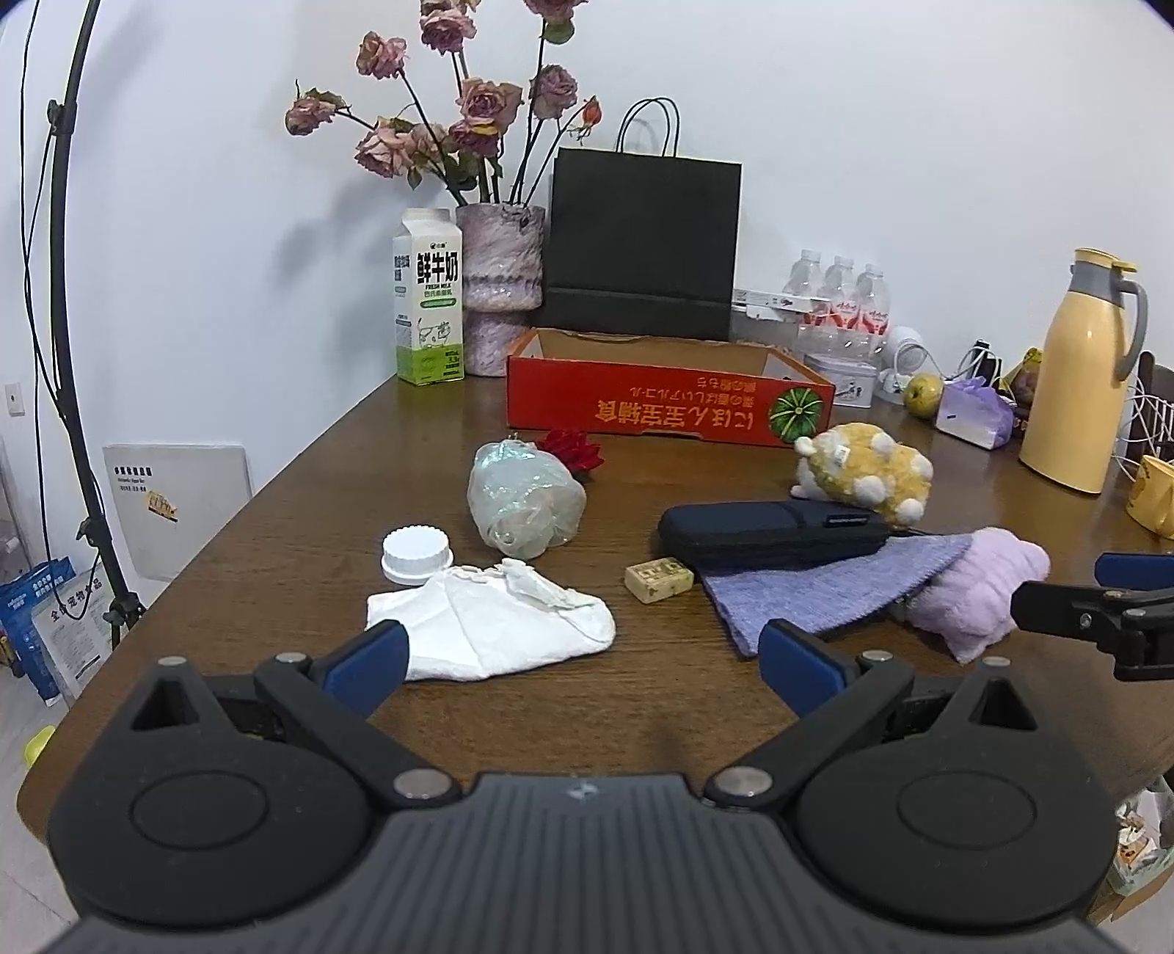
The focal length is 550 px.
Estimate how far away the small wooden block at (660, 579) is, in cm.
29.9
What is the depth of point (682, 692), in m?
0.225
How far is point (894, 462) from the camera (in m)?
0.317
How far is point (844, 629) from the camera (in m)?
0.263
